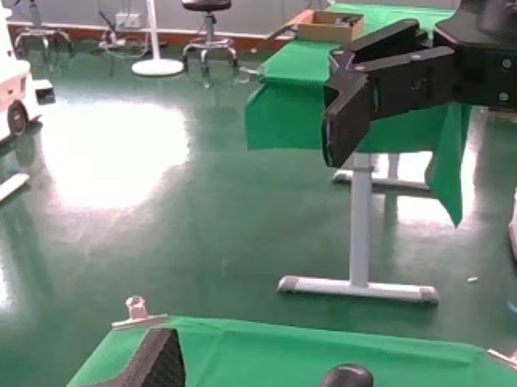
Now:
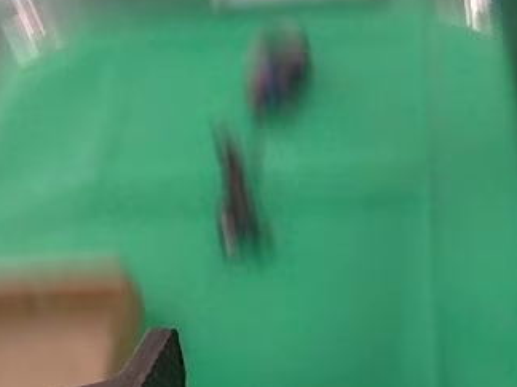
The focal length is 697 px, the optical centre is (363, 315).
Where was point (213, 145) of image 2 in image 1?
out of view
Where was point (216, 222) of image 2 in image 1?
out of view
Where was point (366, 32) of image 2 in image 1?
[422, 368]
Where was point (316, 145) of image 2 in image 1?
out of view
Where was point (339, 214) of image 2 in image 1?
out of view
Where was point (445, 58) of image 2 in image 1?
out of view
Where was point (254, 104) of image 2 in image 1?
out of view
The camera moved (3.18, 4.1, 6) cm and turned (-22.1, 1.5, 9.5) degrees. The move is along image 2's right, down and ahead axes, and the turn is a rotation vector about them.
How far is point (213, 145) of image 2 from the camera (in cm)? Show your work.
Same point in image 1: out of view, so can't triangulate
Depth: about 70.3 cm
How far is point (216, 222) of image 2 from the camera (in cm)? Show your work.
Same point in image 1: out of view, so can't triangulate
Depth: about 64.5 cm
